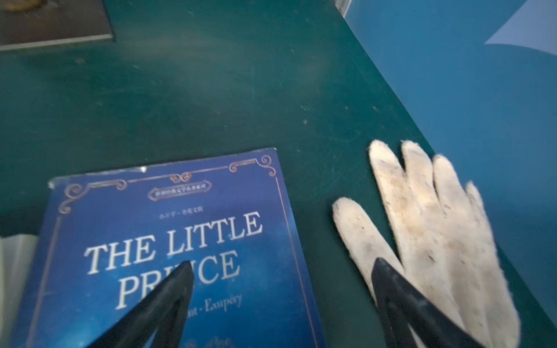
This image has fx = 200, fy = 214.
depth from camera for the dirty white glove at (437,229)
[m]

0.179

At what distance from the camera does the spot at pixel (161,272) appear (m)?

0.119

I'd like the distance from the camera to the spot at pixel (467,105). [m]

0.241

Compare the spot at pixel (253,295) with the spot at pixel (357,105): which one is closer to the camera?

spot at pixel (253,295)

Give me the depth of the spot at pixel (394,278). [m]

0.077

distance camera the spot at pixel (134,54)
[m]

0.205

